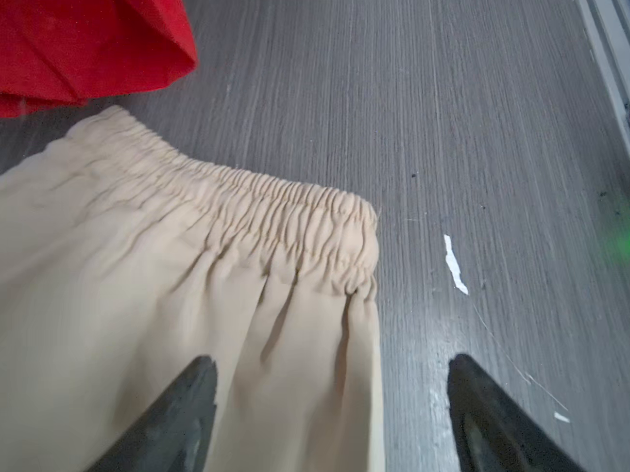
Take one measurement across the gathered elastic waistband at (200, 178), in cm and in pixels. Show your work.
Actual size ≈ 18.3 cm
Edge pixels: (69, 130), (377, 244)
Size in pixels = √((377 - 69)² + (244 - 130)²) = 328 px
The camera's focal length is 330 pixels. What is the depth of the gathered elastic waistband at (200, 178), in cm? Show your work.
Distance = focal length · actual size / size in pixels = 330 · 18.3 / 328 = 18.4 cm
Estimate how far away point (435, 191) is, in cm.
22.3
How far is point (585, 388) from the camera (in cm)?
18.8
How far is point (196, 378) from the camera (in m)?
0.087
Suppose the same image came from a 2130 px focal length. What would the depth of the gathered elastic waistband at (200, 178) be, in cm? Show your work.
Distance = focal length · actual size / size in pixels = 2130 · 18.3 / 328 = 118.8 cm
